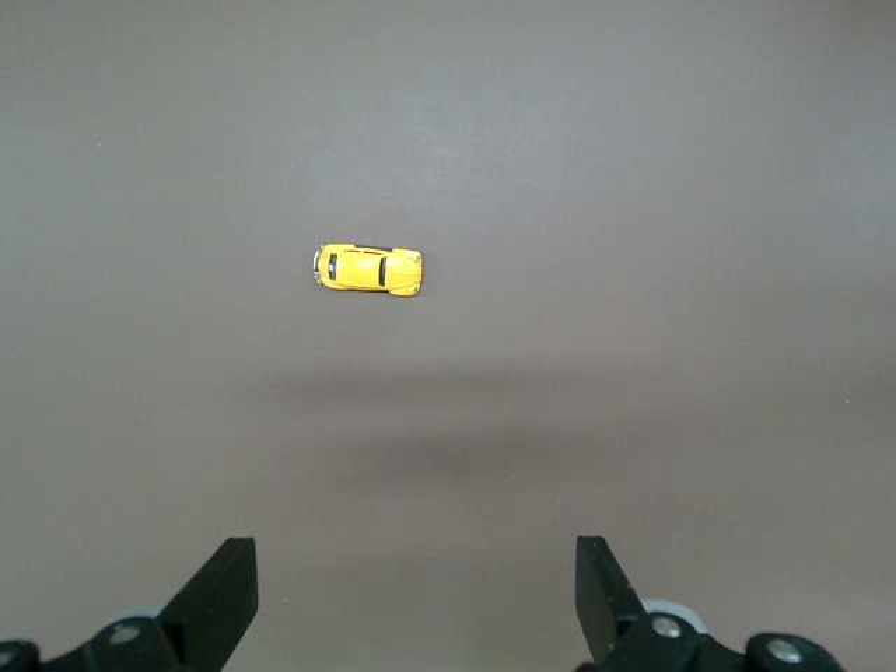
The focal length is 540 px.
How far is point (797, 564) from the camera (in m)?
0.643
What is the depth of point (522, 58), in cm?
53.5
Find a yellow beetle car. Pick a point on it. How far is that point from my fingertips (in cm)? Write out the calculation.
Where the fingertips would meet: pixel (418, 547), depth ~ 16.4 cm
Yellow beetle car: pixel (368, 269), depth ~ 54.8 cm
Forward = object depth - fingertip depth = 54.8 - 16.4 = 38.4 cm
Right of the fingertips ~ -7.4 cm
Down from the fingertips ~ -13.5 cm
Total distance = sqrt(forward**2 + right**2 + down**2) = sqrt(38.4**2 + (-7.4)**2 + (-13.5)**2) = 41.4 cm
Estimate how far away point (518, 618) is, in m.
0.649
